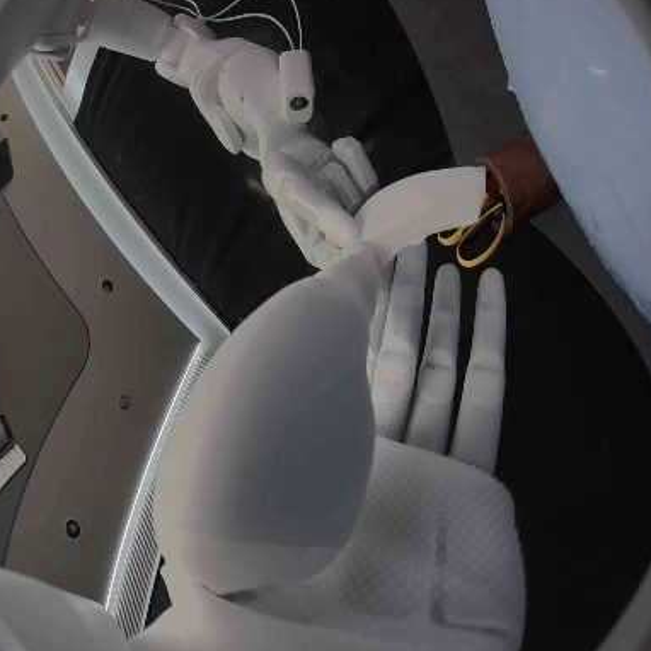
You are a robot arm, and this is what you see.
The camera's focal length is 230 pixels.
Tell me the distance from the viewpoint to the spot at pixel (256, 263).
Its depth is about 132.5 cm.

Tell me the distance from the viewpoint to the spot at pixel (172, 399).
Its depth is about 115.8 cm.

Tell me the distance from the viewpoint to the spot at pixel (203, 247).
Its depth is about 127.5 cm.

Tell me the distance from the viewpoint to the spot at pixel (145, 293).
Its depth is about 114.8 cm.

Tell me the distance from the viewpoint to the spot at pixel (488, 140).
Its depth is about 32.1 cm.

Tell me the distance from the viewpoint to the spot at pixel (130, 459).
Its depth is about 85.9 cm.

